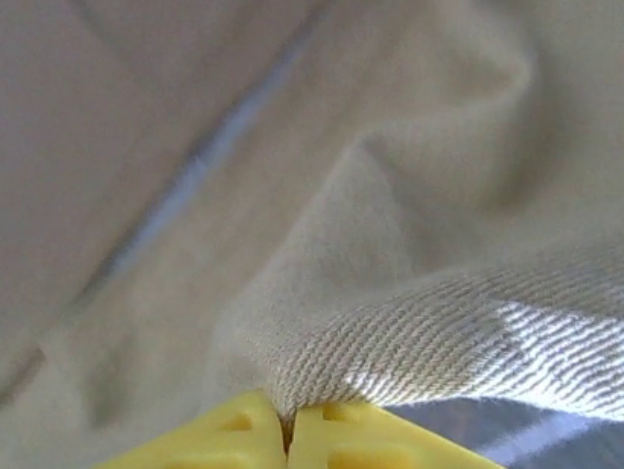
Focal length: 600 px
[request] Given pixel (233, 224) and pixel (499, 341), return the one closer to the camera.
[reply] Pixel (499, 341)
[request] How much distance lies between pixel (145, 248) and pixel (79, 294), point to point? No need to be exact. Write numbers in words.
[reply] Five centimetres
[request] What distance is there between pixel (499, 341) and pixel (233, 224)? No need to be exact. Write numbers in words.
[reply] Eighteen centimetres
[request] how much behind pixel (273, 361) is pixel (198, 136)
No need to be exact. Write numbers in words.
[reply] Seventeen centimetres
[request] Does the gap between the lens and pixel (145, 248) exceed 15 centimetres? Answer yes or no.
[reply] Yes
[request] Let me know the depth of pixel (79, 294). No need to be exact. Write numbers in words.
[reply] Twenty-nine centimetres
